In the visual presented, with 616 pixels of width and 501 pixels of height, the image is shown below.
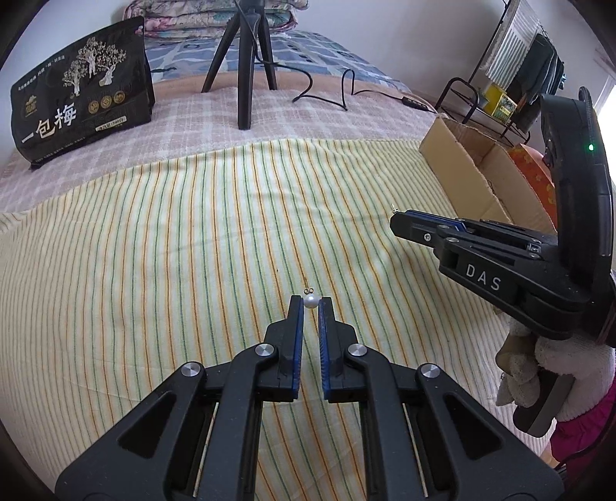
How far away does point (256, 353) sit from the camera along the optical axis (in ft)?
0.227

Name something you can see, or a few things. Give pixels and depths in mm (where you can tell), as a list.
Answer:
- white pearl earring [310,301]: 115 mm
- cardboard box [454,170]: 234 mm
- black tripod [246,77]: 222 mm
- metal rack [476,94]: 1111 mm
- black snack bag [81,100]
- striped cloth [173,251]: 147 mm

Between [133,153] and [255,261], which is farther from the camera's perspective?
[133,153]

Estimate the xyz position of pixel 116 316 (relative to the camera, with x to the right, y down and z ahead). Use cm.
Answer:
(-12.7, 4.8, 11.3)

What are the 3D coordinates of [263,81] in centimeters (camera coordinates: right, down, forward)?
(-7.8, -27.4, 33.0)

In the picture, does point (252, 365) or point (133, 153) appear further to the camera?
point (133, 153)

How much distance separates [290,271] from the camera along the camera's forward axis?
16.0 centimetres

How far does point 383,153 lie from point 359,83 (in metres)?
0.282

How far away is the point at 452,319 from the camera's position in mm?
165

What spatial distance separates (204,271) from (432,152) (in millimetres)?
299

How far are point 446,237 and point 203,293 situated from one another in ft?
0.499

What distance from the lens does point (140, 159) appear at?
0.185 metres

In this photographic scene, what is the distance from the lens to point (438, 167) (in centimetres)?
26.2

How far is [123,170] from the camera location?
0.172m

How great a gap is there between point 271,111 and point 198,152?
0.409ft

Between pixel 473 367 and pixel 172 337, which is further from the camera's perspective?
pixel 473 367

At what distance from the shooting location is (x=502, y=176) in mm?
290

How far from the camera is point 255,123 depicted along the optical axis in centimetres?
25.5
